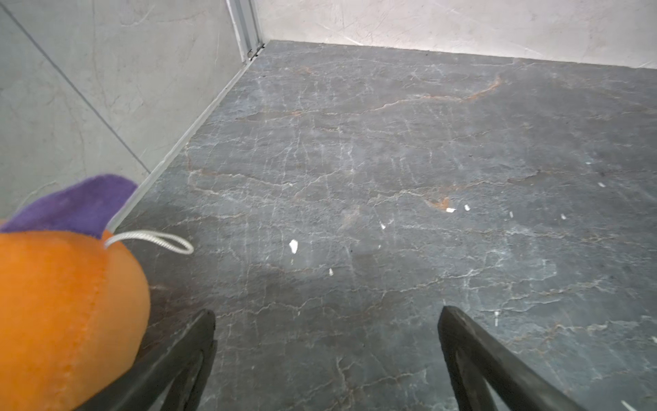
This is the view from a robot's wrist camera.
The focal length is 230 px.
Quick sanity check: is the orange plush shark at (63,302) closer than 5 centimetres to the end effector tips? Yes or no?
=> no
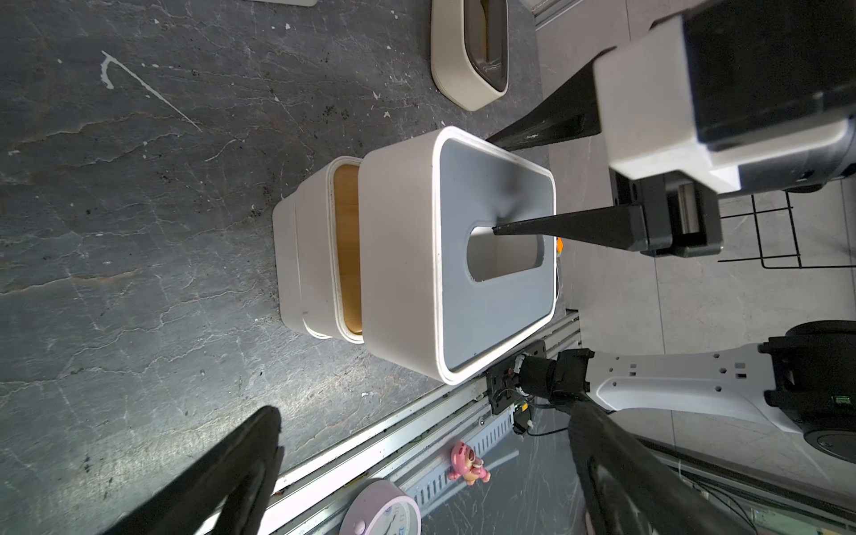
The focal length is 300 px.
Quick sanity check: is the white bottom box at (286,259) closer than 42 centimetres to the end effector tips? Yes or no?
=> yes
